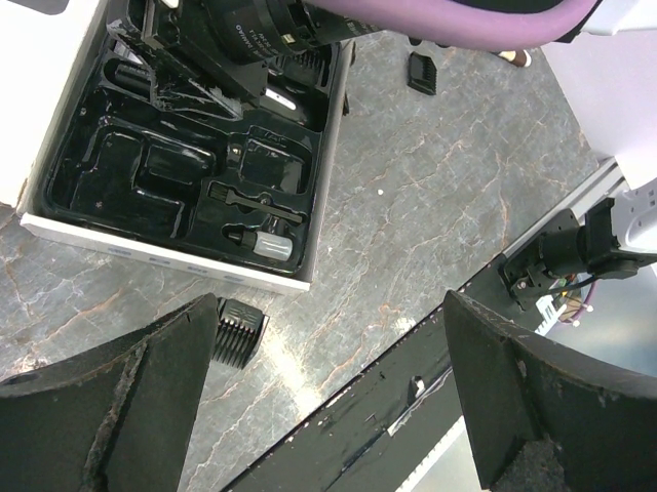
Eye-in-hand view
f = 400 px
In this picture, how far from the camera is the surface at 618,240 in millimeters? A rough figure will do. 443
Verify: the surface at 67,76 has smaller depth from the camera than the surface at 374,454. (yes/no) yes
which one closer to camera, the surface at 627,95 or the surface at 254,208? surface at 254,208
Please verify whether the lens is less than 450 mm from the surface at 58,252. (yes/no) yes
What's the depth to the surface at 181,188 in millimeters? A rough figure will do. 344
